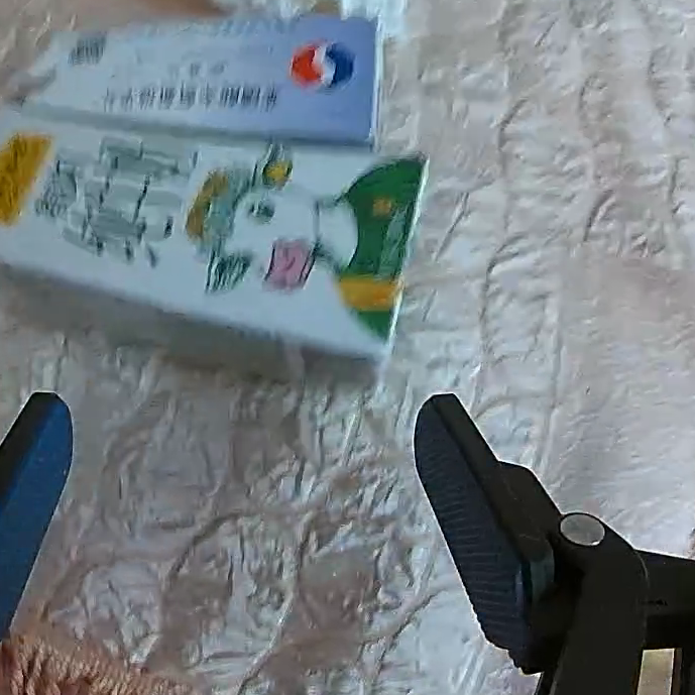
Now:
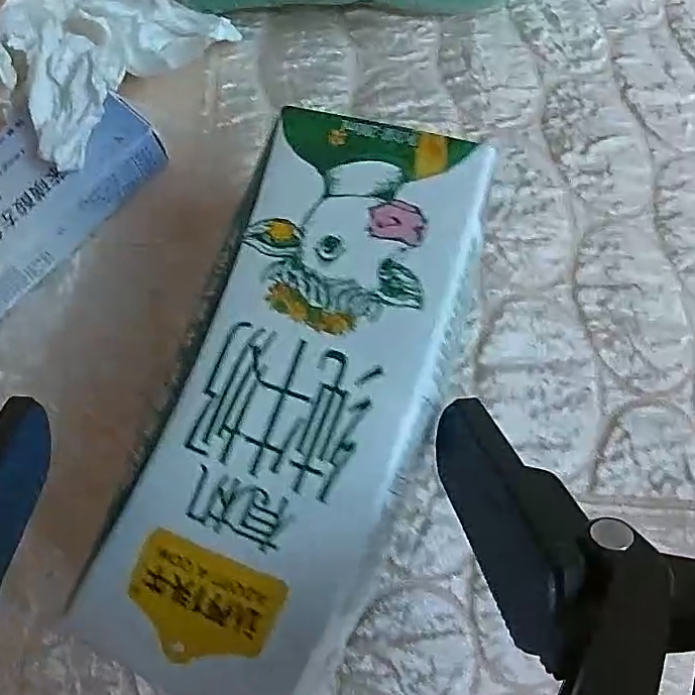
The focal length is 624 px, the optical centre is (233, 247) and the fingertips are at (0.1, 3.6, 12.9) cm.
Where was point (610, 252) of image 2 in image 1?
[610, 89]
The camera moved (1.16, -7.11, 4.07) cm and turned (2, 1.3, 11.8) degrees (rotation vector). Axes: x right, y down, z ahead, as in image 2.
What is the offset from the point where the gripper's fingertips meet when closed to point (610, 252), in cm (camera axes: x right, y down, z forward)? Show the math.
In image 1: (610, 89)
Lens distortion: too large to triangulate
Depth by eye ~ 13.7 cm
Right of the camera ~ 9.5 cm
Down from the camera ~ 0.1 cm
From the fingertips = (right, down, depth) - fingertips = (9.5, 0.1, 13.7) - (0.1, 3.6, 12.9) = (9.4, -3.5, 0.8) cm
Between the fingers? no
